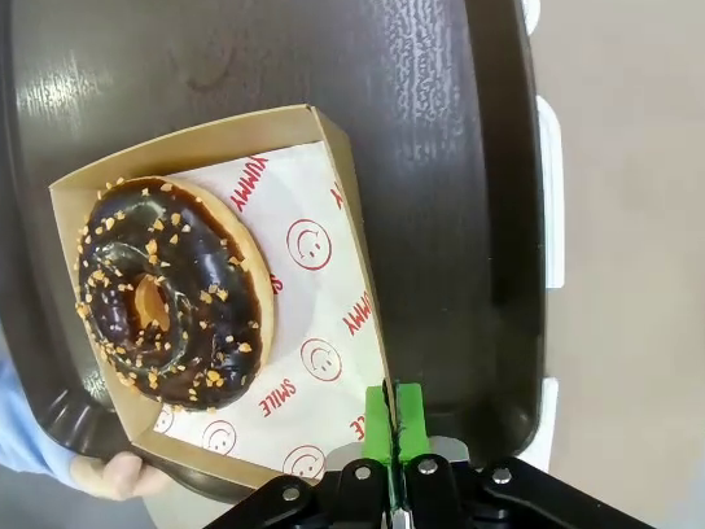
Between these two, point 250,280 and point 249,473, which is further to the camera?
point 249,473

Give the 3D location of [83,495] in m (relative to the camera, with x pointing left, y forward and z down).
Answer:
(1.370, 1.906, 1.164)

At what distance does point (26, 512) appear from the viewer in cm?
207.9

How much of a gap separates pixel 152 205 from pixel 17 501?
308.6 cm

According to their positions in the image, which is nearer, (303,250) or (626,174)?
(303,250)

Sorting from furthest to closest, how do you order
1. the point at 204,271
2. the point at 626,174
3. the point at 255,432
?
the point at 626,174 > the point at 255,432 > the point at 204,271

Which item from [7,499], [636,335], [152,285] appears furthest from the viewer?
[7,499]

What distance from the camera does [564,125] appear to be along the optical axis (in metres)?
0.38

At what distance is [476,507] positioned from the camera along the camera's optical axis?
99 mm

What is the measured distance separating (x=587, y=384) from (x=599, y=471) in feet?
0.47

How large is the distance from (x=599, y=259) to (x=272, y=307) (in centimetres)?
37.0

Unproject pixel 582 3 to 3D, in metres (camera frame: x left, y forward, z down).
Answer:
(-0.207, 0.344, -0.238)

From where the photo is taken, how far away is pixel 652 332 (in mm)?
432

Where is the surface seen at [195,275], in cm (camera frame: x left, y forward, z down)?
(5.1, 14.7, 0.3)

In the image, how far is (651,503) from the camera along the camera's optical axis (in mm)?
504

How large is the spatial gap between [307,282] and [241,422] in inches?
2.83

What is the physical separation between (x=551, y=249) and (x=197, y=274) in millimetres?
335

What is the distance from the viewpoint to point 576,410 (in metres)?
0.47

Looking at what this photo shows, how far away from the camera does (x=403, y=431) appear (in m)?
0.13

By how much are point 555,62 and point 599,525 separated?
0.39m

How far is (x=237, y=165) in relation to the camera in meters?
0.16

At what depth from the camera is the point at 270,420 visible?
185mm

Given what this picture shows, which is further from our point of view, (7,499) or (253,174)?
(7,499)
